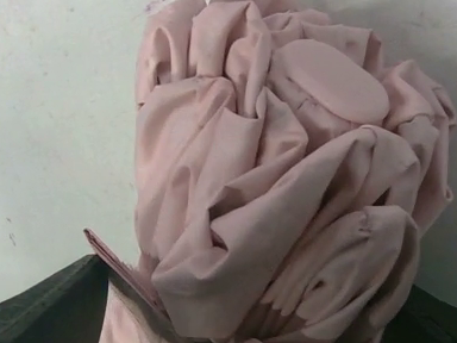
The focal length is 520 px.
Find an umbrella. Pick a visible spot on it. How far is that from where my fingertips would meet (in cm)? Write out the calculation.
Where the fingertips would meet: at (229, 267), depth ≈ 14.9 cm
Umbrella: at (294, 133), depth ≈ 8.8 cm
Ahead = object depth - fingertip depth = 8.8 - 14.9 = -6.1 cm
Right of the fingertips ≈ 1.2 cm
Down from the fingertips ≈ -3.0 cm
Total distance = √(ahead² + right² + down²) = √((-6.1)² + 1.2² + (-3.0)²) = 6.9 cm
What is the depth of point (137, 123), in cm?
10.9
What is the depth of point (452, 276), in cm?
13.3
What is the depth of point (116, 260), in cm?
12.9
